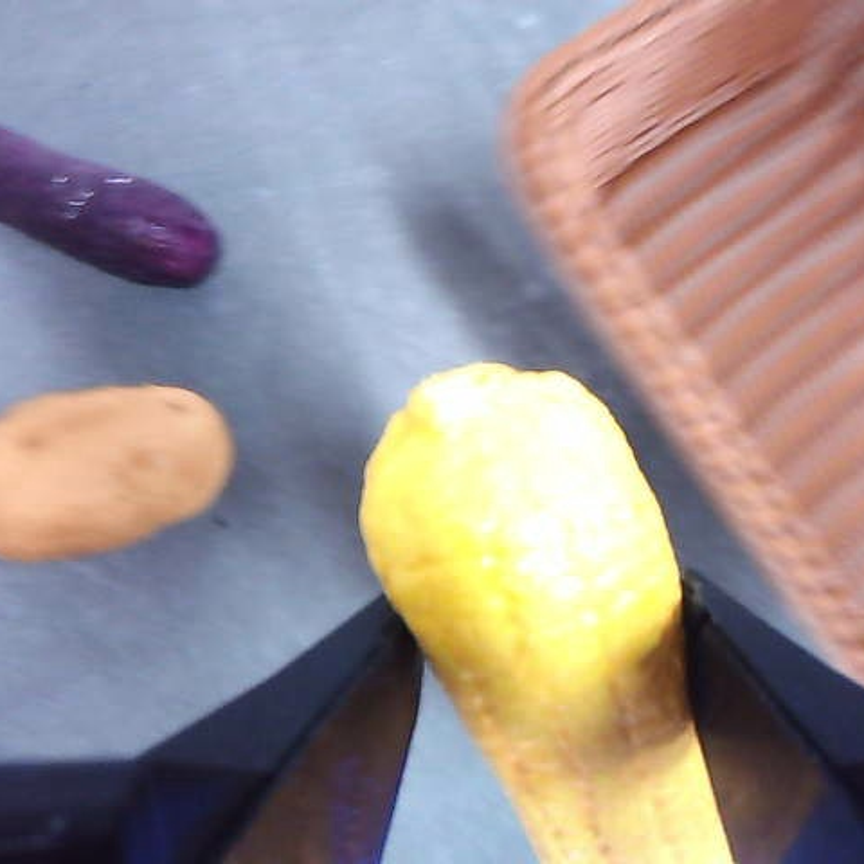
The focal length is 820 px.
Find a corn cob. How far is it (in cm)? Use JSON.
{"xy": [524, 560], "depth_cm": 12.1}
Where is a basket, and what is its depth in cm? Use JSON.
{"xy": [828, 416], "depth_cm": 39.2}
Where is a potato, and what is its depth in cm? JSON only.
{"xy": [96, 470], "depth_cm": 28.2}
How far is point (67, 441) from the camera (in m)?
0.281
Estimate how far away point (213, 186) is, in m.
0.409
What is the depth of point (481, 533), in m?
0.120
